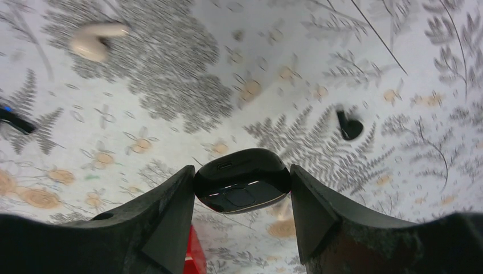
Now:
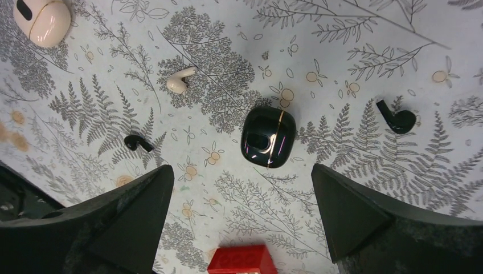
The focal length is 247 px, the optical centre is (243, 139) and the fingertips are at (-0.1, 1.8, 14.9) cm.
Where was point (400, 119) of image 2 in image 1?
[351, 128]
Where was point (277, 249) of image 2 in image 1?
[203, 225]
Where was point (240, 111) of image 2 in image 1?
[188, 96]
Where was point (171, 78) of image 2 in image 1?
[79, 35]
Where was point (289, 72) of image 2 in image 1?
[262, 63]
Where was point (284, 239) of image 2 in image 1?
[213, 218]
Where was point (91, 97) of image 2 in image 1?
out of view
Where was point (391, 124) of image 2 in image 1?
[343, 131]
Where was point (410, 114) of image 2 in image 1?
[360, 125]
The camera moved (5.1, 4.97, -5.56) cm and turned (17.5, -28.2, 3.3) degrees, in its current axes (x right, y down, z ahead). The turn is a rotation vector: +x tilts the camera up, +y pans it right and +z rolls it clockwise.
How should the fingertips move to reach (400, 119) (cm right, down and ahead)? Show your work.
In image 1: (351, 128)
Lens distortion: small
Corrected for the turn = (351, 128) rotated by (-17.5, 28.2, -3.3) degrees = (569, 206)
Shift in x = 569 - 400 = 169 px
Pixels from centre = 569 - 243 = 326 px
Depth = (focal length * move right - pixels from centre * move ahead) / shift = (247 * 5.1 - 326 * (-5.56)) / 169 = (1259.7 - (-1812.56)) / 169 = 3072.26 / 169 = 18.2 cm
Right of the camera = (x - centre x) * depth / focal length = (400 - 243) * 18.2 / 247 = 11.6 cm
Down from the camera = (y - centre y) * depth / focal length = (119 - 139) * 18.2 / 247 = -1.5 cm
Offset = (right, down, depth) - fingertips = (11.6, -1.5, 18.2) - (-0.1, 1.8, 14.9) = (11.7, -3.3, 3.3) cm
Would the fingertips close on that exact spot? no
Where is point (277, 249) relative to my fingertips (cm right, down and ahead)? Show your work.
In image 1: (203, 225)
Lens distortion: small
Corrected for the turn = (203, 225) rotated by (-17.5, 28.2, -3.3) degrees = (342, 331)
Shift in y = 331 - 249 = 82 px
Pixels from centre = 331 - 139 = 192 px
Depth = (focal length * move down - pixels from centre * move ahead) / shift = (247 * 4.97 - 192 * (-5.56)) / 82 = (1227.59 - (-1067.52)) / 82 = 2295.11 / 82 = 28.0 cm
Right of the camera = (x - centre x) * depth / focal length = (277 - 243) * 28.0 / 247 = 3.9 cm
Down from the camera = (y - centre y) * depth / focal length = (249 - 139) * 28.0 / 247 = 12.5 cm
Offset = (right, down, depth) - fingertips = (3.9, 12.5, 28.0) - (-0.1, 1.8, 14.9) = (4.0, 10.7, 13.1) cm
Would the fingertips close on that exact spot? no
